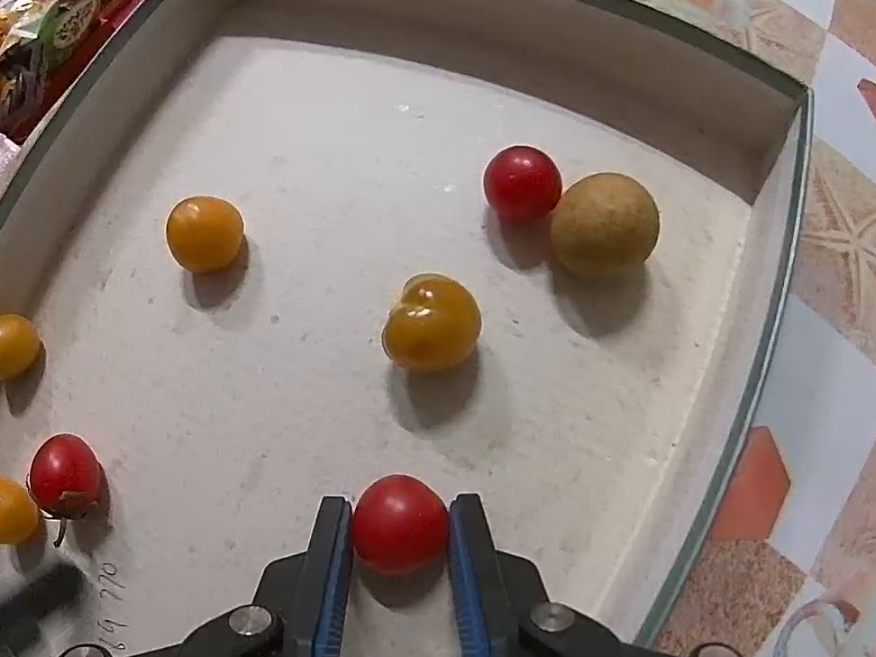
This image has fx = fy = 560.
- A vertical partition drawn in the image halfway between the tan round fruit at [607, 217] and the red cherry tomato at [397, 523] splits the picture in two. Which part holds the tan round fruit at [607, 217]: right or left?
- right
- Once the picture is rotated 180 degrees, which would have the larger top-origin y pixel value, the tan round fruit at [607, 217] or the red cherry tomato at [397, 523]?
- the tan round fruit
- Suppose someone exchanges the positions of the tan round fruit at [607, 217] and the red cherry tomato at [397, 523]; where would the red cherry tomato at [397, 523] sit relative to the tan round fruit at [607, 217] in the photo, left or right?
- right
